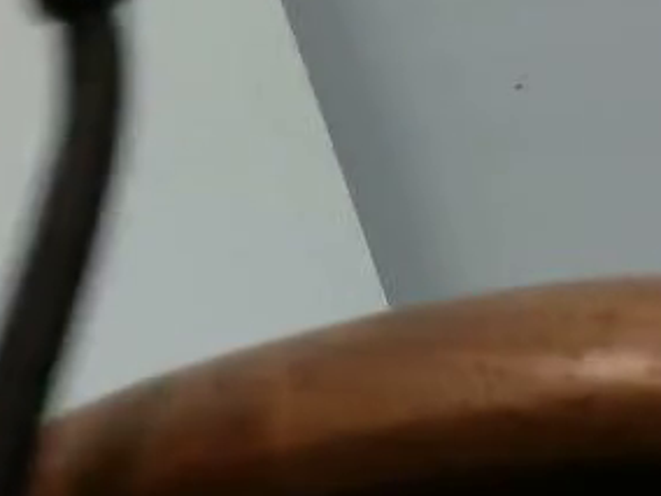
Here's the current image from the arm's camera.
depth of pixel column 431, row 196 (cm): 63
pixel column 587, row 87 depth (from camera) (cm): 57
pixel column 503, row 313 depth from viewpoint (cm): 10
